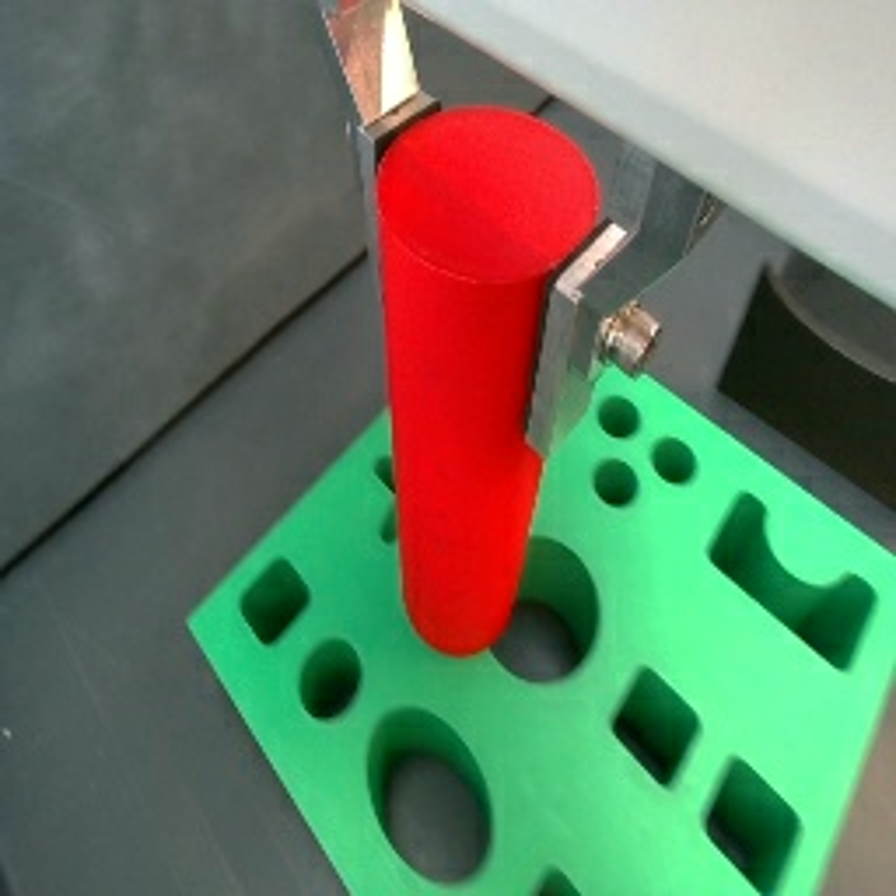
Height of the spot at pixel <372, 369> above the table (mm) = 0
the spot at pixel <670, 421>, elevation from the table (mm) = 51
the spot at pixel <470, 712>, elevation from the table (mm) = 50
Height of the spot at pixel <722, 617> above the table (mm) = 50
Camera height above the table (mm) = 274
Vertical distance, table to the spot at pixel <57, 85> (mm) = 128
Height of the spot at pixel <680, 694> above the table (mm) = 50
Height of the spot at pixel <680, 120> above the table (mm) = 238
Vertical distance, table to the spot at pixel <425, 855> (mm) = 0
